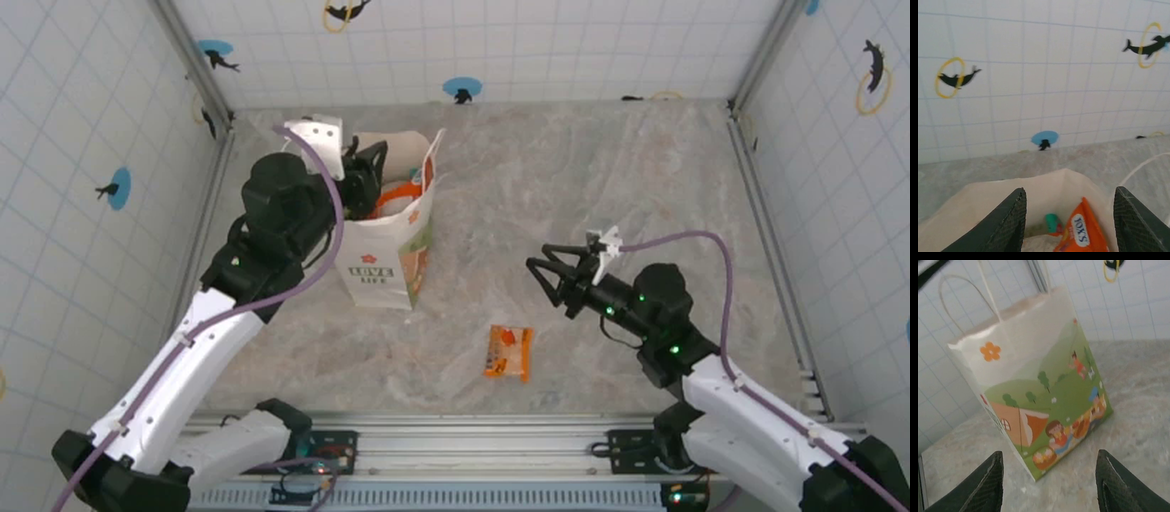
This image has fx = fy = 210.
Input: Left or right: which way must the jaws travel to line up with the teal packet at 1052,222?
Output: left
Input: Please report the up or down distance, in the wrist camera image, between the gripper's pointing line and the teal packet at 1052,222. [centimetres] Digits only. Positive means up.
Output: -19.2
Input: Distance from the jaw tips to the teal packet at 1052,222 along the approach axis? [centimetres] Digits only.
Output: 13.5
